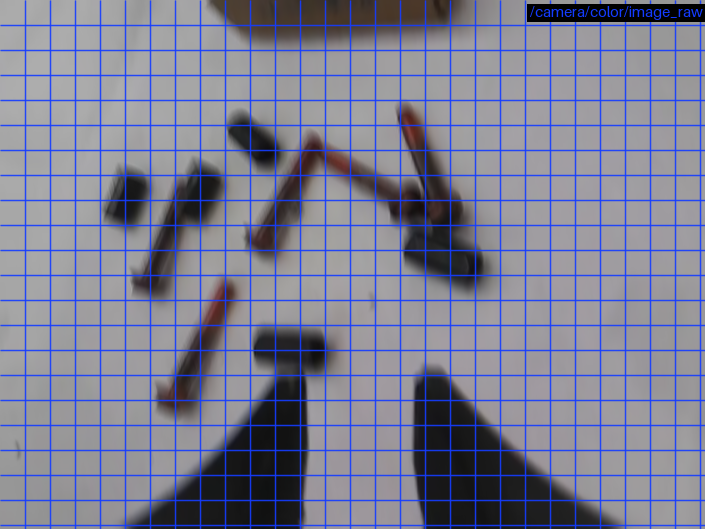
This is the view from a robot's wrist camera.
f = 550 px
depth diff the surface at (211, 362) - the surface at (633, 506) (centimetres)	10.8
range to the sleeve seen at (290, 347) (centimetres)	28.9
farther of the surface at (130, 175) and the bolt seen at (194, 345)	surface at (130, 175)
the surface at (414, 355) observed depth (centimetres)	27.4
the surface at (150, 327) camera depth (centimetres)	35.6
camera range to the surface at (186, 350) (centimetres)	32.6
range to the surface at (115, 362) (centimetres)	36.0
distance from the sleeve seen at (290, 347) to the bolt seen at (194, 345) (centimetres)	6.9
